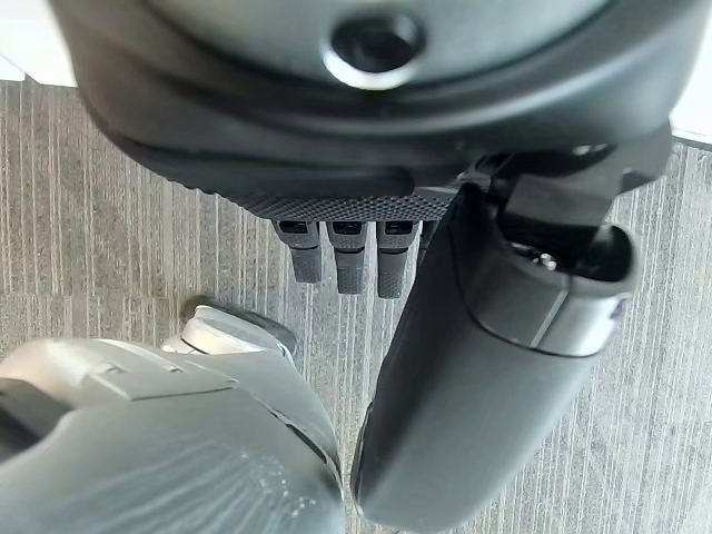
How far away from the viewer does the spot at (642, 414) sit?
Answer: About 710mm
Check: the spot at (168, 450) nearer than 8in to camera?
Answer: Yes
